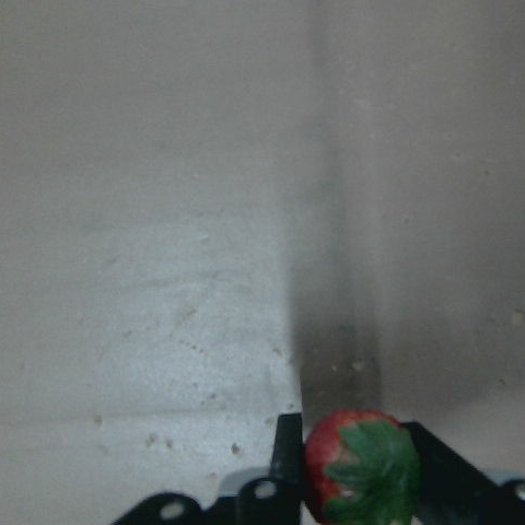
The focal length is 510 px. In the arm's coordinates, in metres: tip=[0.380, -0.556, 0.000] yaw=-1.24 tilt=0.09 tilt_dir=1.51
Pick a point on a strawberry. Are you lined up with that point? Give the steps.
Strawberry: at (362, 459)
Where the gripper would land: (352, 447)
Gap right in the image ≈ 0.003 m
Gap up in the image ≈ 0.013 m (measured parallel to the ground, though from here the point appears below the landing spot)
Image right, in the arm's axes = (cos(yaw), sin(yaw)) = (cos(-1.24), sin(-1.24)) = (0.325, -0.946)
Image up, in the arm's axes = (-sin(yaw), cos(yaw)) = (0.946, 0.325)
Move = gap right × image right + gap up × image up = 0.003 × (0.325, -0.946) + 0.013 × (0.946, 0.325) = (0.013, 0.001) m
New position = tip + move = (0.380, -0.556) + (0.013, 0.001) = (0.393, -0.555) m
Distance to move = √(0.013² + 0.001²) = 0.013 m
Lined up (within 0.02 m)? 0.013 < 0.02, so yes
